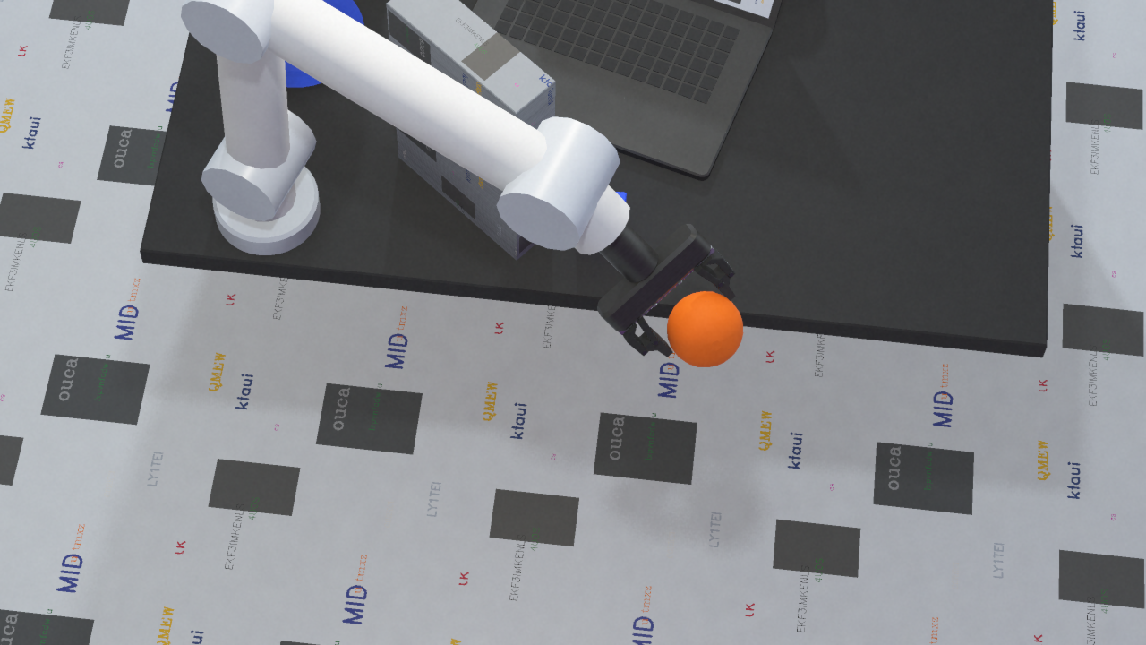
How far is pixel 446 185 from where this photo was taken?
106.09 inches

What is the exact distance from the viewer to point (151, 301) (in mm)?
3492

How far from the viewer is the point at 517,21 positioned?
282.3cm

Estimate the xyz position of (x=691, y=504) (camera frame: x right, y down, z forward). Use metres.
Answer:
(0.163, 0.251, 3.356)

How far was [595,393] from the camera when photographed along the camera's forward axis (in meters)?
3.44

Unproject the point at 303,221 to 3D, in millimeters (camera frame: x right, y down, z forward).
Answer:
(-294, -110, 2664)

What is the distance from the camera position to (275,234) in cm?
265.5

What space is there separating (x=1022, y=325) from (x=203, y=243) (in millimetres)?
902

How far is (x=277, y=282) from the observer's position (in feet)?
11.52

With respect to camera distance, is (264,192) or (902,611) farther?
(902,611)

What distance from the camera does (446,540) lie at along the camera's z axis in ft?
10.90

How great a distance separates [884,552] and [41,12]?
4.985ft

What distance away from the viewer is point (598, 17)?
2828 millimetres

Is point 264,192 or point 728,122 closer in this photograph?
point 264,192

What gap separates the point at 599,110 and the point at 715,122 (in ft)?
0.43

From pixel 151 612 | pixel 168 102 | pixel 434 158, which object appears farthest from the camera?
pixel 168 102

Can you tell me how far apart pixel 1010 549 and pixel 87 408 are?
1292 millimetres
